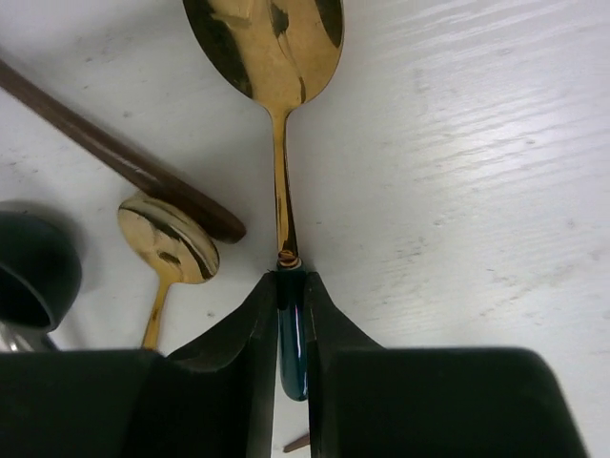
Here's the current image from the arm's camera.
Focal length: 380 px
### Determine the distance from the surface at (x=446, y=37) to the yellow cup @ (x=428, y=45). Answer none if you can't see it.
none

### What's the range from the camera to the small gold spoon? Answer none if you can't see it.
Around 12.8cm

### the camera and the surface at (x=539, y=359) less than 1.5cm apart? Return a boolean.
False

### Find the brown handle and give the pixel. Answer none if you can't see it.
(x=125, y=158)

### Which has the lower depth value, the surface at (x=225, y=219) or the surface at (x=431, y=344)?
The surface at (x=225, y=219)

